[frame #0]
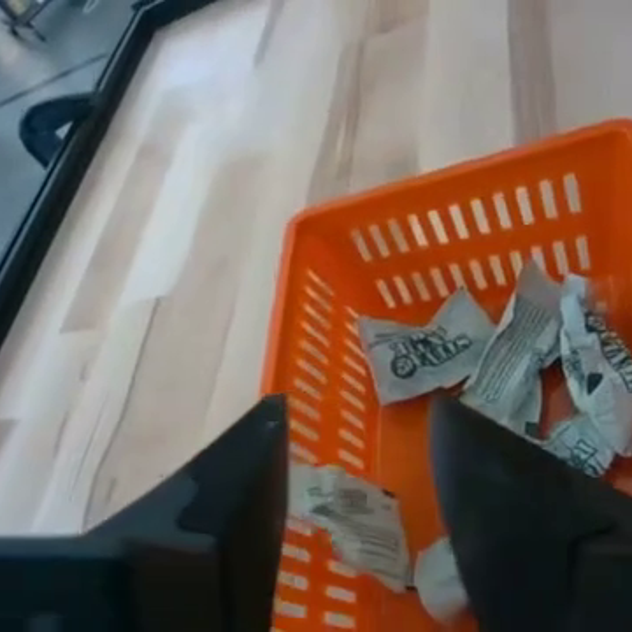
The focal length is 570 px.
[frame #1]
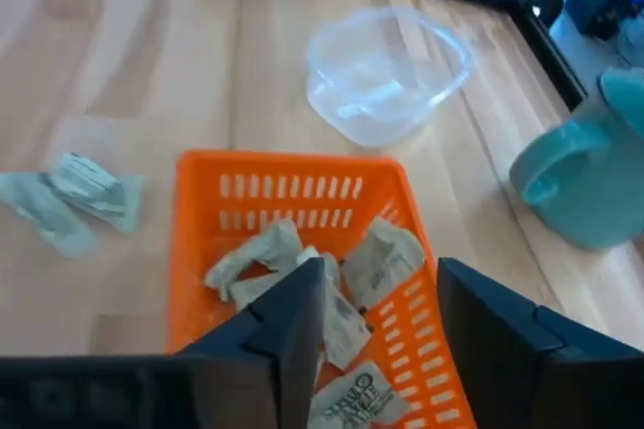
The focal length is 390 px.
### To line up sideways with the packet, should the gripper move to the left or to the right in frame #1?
Left.

